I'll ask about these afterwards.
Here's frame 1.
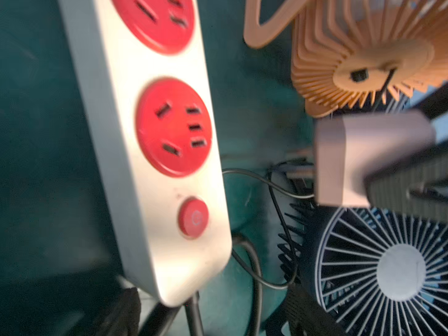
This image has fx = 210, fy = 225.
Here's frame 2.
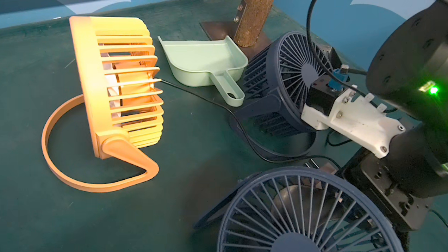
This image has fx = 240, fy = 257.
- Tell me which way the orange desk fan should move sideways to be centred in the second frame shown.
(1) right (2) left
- 1
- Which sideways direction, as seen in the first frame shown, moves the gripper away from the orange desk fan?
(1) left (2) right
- 1
